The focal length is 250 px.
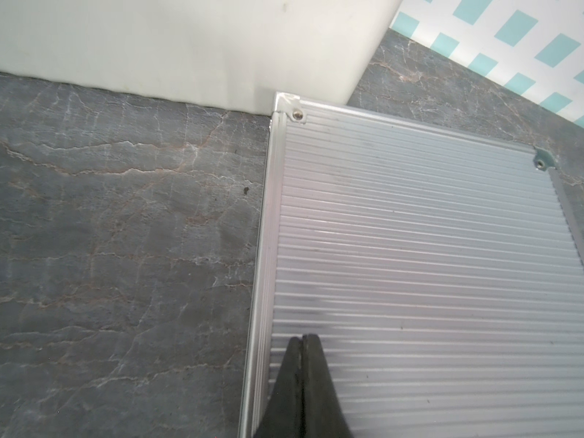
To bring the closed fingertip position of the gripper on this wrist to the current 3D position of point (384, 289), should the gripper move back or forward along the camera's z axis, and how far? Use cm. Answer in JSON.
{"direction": "forward", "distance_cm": 2.0}

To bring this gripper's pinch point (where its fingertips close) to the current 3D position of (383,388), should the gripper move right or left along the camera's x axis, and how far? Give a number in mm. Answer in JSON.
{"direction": "right", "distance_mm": 35}

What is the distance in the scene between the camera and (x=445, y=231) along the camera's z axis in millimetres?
135

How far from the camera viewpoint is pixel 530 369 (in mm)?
116

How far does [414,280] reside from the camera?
122 mm

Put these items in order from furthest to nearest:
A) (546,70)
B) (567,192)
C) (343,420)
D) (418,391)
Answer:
(546,70)
(567,192)
(418,391)
(343,420)

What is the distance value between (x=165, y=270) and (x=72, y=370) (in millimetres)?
61

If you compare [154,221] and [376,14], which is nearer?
[376,14]

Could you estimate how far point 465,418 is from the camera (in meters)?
0.104

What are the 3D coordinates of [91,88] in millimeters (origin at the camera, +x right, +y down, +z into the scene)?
(-151, -93, 188)

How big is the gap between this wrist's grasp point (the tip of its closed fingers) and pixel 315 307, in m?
0.018

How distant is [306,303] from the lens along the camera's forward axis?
0.108 meters

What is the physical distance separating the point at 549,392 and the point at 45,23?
315 mm

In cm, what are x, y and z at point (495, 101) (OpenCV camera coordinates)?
(25.0, -13.5, 28.7)

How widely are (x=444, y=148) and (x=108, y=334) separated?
22.9 cm

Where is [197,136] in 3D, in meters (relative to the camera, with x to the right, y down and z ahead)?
(-0.073, -0.060, 0.191)

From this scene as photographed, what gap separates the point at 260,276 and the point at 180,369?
3.25 inches

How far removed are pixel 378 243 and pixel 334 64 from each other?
0.108 meters

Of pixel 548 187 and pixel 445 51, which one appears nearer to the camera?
pixel 548 187

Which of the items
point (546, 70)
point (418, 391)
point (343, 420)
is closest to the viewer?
point (343, 420)

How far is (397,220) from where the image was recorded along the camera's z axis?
0.131 m

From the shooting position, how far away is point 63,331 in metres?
0.139

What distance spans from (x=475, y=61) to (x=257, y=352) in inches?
16.97

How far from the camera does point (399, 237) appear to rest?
128 millimetres

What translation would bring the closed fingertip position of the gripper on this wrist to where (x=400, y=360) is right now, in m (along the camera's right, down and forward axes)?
(0.044, 0.010, 0.011)

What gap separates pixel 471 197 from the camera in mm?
147

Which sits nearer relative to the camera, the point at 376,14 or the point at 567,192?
the point at 376,14
